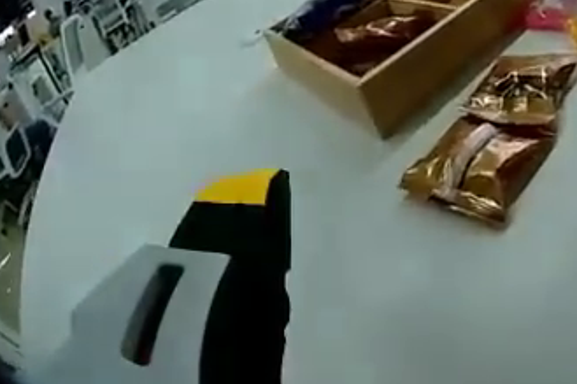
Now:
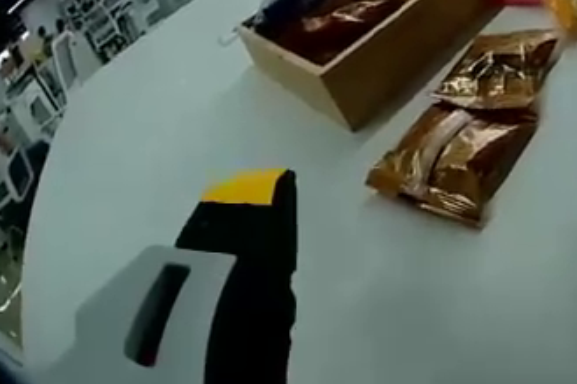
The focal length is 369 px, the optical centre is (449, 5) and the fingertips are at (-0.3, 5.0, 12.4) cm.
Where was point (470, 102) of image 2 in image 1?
[495, 116]
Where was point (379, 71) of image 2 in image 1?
[409, 83]
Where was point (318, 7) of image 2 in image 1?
[349, 19]
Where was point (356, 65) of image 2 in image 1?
[389, 78]
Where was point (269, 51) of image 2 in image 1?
[300, 58]
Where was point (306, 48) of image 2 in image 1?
[340, 58]
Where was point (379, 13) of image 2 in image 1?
[410, 29]
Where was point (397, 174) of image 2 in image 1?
[429, 179]
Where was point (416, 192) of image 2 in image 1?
[447, 195]
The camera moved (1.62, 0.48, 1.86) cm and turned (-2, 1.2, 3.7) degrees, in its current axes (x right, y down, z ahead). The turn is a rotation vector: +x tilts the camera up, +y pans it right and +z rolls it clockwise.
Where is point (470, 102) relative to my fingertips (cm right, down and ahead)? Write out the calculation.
Match in image 1: (495, 116)
Lens distortion: too large to triangulate
Depth ~ 19.5 cm
Right of the camera ~ 1.1 cm
Down from the camera ~ 5.3 cm
From the fingertips = (right, down, depth) - fingertips = (1.1, 5.3, 19.5) - (-0.3, 5.0, 12.4) = (1.4, 0.3, 7.1) cm
If I closed now, would that point be between the fingertips? no
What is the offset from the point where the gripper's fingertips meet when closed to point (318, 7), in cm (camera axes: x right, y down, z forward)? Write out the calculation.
Match in image 1: (349, 19)
Lens distortion: too large to triangulate
Depth ~ 29.9 cm
Right of the camera ~ -11.2 cm
Down from the camera ~ 0.2 cm
From the fingertips = (right, down, depth) - fingertips = (-11.2, 0.2, 29.9) - (-0.3, 5.0, 12.4) = (-10.9, -4.8, 17.5) cm
If I closed now, would that point be between the fingertips? no
